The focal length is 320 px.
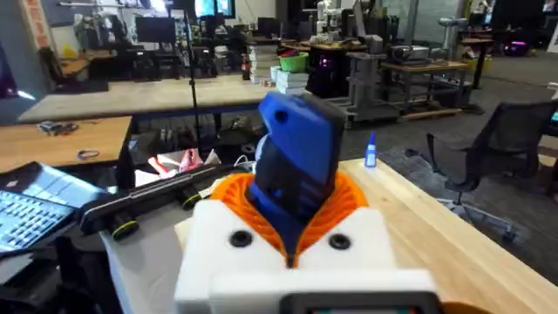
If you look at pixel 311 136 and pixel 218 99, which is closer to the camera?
pixel 311 136

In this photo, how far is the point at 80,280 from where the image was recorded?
0.260 meters

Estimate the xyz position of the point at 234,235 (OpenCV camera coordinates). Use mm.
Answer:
(-18, 32, 123)

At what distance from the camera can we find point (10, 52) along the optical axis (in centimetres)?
239.3

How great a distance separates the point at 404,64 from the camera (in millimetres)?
3856

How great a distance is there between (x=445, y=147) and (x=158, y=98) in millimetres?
1848

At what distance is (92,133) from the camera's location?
1.525 meters

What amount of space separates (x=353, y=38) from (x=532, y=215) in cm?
261.1

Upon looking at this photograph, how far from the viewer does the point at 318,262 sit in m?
0.112

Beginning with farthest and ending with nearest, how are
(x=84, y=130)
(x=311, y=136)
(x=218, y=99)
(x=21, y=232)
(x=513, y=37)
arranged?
(x=513, y=37), (x=218, y=99), (x=84, y=130), (x=21, y=232), (x=311, y=136)

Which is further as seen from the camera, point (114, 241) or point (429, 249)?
point (429, 249)

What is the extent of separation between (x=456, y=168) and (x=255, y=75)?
1.563 metres

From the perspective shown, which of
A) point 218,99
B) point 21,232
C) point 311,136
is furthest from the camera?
point 218,99

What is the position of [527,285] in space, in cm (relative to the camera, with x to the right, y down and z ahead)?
(43.6, 23.8, 56.9)

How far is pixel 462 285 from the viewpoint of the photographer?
56.7 cm

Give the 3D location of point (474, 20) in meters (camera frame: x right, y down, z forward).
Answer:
(3.116, -2.147, 5.175)

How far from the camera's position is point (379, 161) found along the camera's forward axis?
3.411 feet

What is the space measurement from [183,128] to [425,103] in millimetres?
3241

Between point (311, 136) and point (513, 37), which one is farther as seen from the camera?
point (513, 37)

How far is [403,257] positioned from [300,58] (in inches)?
74.41

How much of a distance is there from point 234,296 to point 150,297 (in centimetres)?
19.3

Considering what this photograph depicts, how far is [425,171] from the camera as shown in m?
2.687

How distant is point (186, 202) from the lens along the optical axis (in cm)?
28.0
